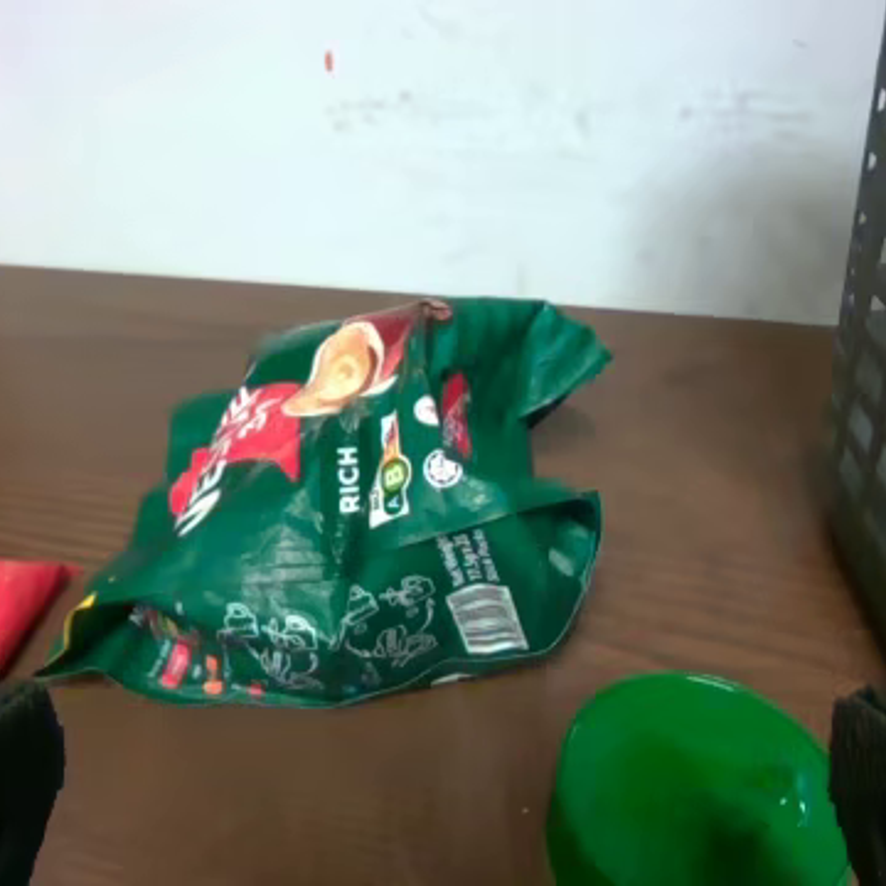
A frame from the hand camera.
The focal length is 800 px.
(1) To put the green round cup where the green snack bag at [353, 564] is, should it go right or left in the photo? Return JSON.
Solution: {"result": "left"}
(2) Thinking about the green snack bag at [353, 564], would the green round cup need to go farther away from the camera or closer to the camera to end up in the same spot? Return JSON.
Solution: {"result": "farther"}
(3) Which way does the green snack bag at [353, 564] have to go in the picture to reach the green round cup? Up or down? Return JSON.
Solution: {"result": "down"}
